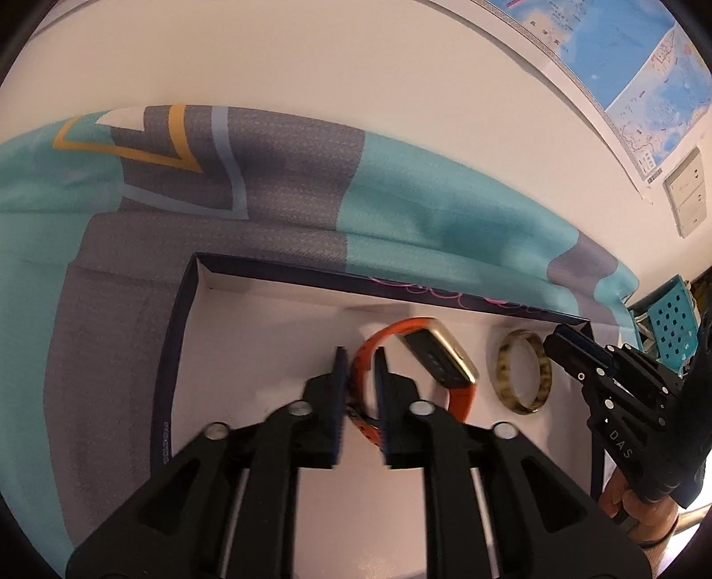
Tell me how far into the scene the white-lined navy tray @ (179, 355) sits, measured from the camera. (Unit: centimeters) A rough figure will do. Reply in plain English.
The distance from the camera to the white-lined navy tray @ (179, 355) is 9 centimeters.

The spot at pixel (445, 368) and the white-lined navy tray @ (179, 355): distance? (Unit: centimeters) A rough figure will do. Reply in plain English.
In the real scene, the spot at pixel (445, 368) and the white-lined navy tray @ (179, 355) are separated by 12 centimeters, point to point.

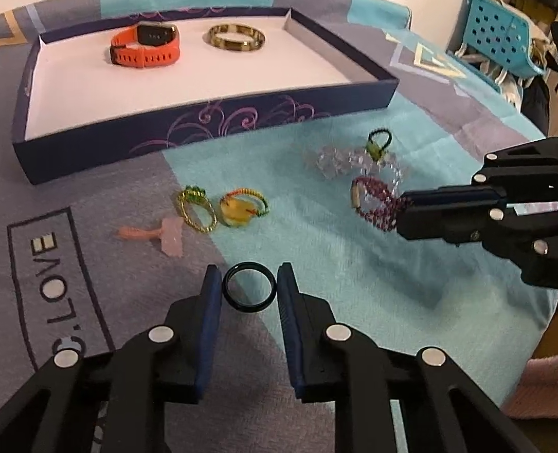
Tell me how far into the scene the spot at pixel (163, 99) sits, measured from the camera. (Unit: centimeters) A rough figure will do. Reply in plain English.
The distance from the camera to the spot at pixel (163, 99) is 21 centimeters.

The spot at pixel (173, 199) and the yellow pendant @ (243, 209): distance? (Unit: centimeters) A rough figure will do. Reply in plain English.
In the real scene, the spot at pixel (173, 199) and the yellow pendant @ (243, 209) are separated by 4 centimeters, point to point.

